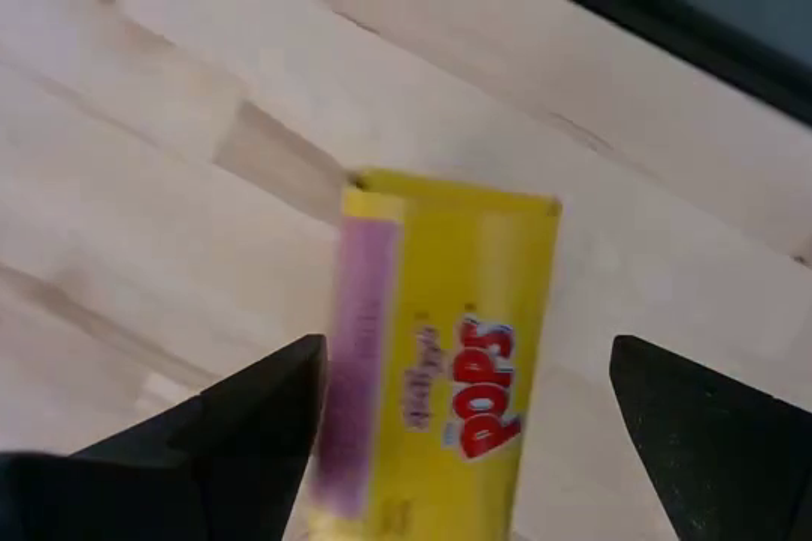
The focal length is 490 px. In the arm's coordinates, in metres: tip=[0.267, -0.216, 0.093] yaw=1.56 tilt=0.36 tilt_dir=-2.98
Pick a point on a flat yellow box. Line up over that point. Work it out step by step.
Flat yellow box: pixel (436, 362)
Going straight down, the gripper lands at: (476, 359)
Gap right in the image ≈ -0.007 m
Gap up in the image ≈ 0.003 m
Image right, in the arm's axes = (cos(yaw), sin(yaw)) = (cos(1.56), sin(1.56)) = (0.011, 1.000)
Image up, in the arm's axes = (-sin(yaw), cos(yaw)) = (-1.000, 0.011)
Move = gap right × image right + gap up × image up = -0.007 × (0.011, 1.000) + 0.003 × (-1.000, 0.011) = (-0.003, -0.007) m
Goal = tip + move = (0.267, -0.216) + (-0.003, -0.007) = (0.264, -0.223) m
Length of the move = √((-0.003)² + (-0.007)²) = 0.008 m
Lined up already (within 0.02 m)? 0.008 < 0.02, so yes
